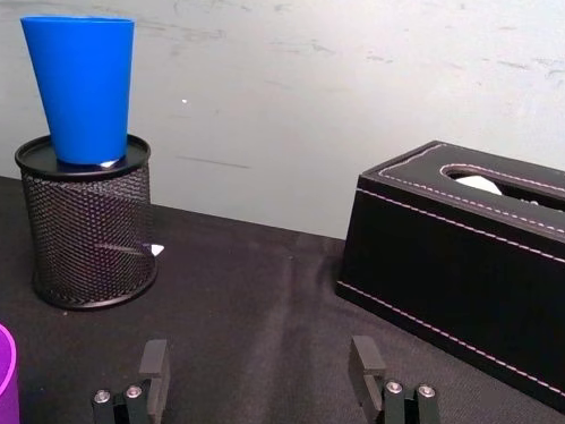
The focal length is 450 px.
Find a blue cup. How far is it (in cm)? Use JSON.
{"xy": [80, 54], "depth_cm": 23.9}
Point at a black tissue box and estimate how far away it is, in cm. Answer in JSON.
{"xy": [480, 271], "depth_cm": 25.3}
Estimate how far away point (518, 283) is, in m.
0.24
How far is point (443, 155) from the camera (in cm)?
34.1
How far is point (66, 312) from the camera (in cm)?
29.5
